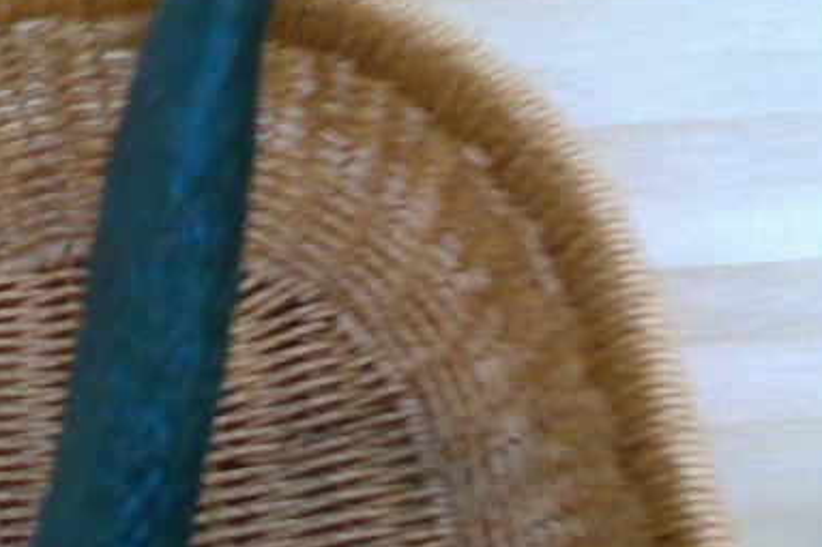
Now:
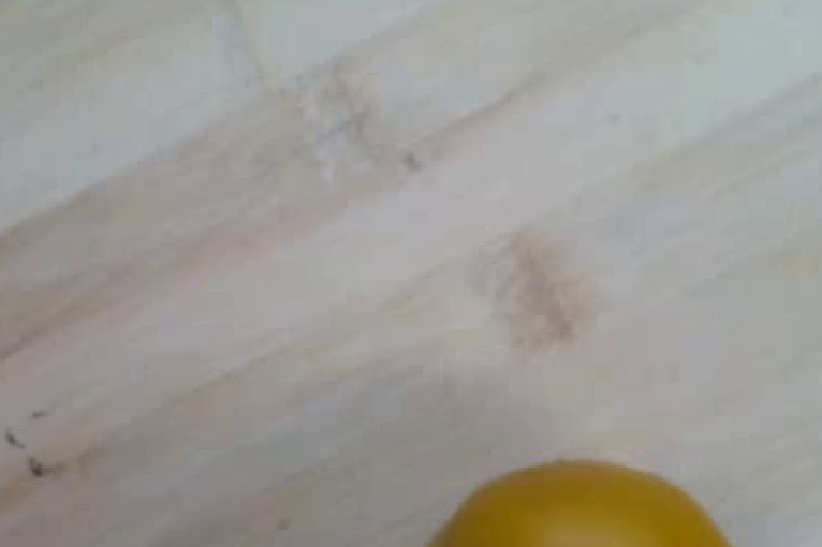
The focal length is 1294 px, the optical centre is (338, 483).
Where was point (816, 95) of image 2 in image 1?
out of view
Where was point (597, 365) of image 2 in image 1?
out of view
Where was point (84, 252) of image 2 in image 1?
[756, 300]
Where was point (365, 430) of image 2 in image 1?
out of view
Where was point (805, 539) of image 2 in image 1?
out of view
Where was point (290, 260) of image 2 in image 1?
out of view
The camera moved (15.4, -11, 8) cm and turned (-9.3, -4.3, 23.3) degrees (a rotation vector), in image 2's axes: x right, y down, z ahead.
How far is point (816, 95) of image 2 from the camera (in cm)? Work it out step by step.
Match in image 1: out of view, so can't triangulate
Depth ≈ 24.0 cm
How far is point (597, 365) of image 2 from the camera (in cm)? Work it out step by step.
Match in image 1: out of view, so can't triangulate
Depth ≈ 24.2 cm
